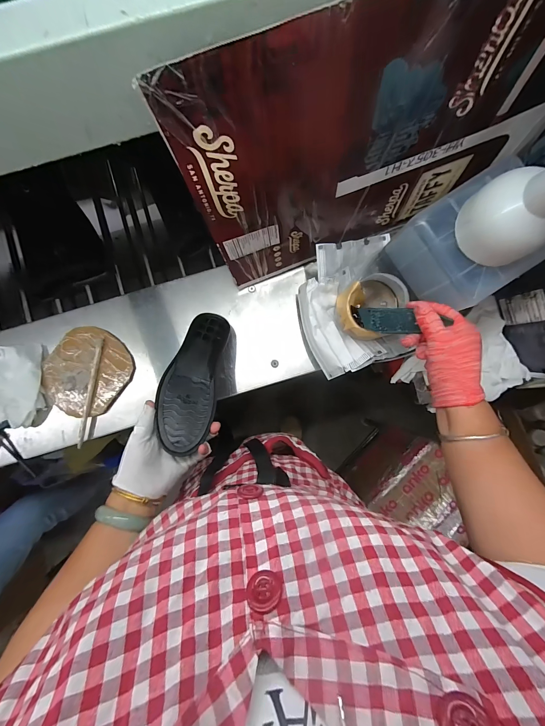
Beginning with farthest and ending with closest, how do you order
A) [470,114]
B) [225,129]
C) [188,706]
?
[470,114]
[225,129]
[188,706]

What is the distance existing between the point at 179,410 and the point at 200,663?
0.271 metres

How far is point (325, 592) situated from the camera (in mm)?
183

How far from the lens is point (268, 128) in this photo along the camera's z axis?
0.263m

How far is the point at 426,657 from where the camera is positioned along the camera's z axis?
0.155 meters

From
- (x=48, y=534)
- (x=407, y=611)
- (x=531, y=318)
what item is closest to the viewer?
(x=407, y=611)

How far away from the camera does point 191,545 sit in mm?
207

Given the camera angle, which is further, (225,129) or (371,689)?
(225,129)

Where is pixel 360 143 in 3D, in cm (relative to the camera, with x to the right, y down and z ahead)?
(9.5, -23.8, 30.3)

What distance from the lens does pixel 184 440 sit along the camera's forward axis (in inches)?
14.69

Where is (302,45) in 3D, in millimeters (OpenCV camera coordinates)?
(23, -243, 214)

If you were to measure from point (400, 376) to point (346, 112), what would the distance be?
0.380 m

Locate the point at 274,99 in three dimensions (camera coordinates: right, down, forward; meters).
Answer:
(0.002, -0.229, 0.243)

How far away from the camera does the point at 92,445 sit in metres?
0.816

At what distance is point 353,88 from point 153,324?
0.443 metres

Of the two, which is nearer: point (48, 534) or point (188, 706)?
point (188, 706)

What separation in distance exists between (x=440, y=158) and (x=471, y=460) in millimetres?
377

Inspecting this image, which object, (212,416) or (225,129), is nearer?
(225,129)

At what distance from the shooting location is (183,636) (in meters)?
0.164

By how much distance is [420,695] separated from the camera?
145mm

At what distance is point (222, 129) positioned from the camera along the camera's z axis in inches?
9.99

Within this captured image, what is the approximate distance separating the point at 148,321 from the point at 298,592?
1.584 ft

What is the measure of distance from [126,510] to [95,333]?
332 mm
